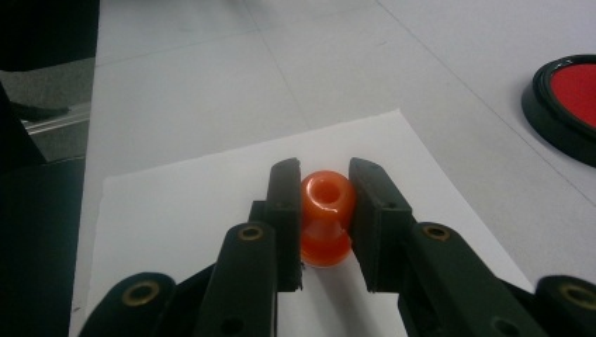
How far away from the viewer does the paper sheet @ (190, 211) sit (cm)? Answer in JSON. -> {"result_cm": 12.8}
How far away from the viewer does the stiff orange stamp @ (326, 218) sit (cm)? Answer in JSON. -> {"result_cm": 8.8}
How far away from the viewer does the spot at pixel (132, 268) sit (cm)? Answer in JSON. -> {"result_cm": 11.5}
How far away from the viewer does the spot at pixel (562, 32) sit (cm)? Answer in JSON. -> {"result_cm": 19.1}
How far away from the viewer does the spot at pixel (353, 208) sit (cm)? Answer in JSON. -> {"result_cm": 8.9}
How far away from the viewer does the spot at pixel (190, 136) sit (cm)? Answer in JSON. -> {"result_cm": 15.3}
